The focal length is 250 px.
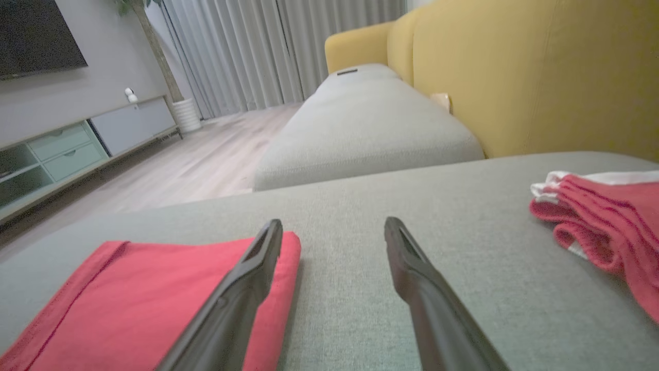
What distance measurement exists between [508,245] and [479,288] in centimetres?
6.0

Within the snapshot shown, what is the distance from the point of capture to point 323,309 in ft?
0.631

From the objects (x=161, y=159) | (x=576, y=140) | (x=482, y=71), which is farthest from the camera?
(x=161, y=159)

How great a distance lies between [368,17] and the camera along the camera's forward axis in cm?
300.5

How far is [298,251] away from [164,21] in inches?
172.47

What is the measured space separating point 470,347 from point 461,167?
0.370 metres

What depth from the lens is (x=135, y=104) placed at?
2.258 meters

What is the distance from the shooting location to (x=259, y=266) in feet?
0.271

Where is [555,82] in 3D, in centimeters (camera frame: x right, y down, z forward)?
(37.4, -20.6, 40.5)

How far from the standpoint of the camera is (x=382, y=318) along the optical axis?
17.9 cm

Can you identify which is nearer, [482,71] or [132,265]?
[132,265]

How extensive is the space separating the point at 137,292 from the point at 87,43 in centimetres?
330.2

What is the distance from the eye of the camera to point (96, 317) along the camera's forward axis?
172 millimetres

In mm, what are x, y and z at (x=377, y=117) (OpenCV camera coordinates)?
(132, -250, 713)

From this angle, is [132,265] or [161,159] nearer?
[132,265]

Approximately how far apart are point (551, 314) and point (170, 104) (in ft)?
11.052

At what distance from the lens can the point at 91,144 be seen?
6.156 ft

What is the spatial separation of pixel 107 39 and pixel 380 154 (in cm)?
334.3

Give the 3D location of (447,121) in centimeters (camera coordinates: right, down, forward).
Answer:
(29.3, -21.0, 62.9)

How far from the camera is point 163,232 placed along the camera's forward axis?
35.3cm

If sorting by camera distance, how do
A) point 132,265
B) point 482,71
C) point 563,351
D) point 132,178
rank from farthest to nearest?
point 132,178
point 482,71
point 132,265
point 563,351

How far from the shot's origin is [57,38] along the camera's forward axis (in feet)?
6.163

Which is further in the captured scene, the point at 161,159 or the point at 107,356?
the point at 161,159
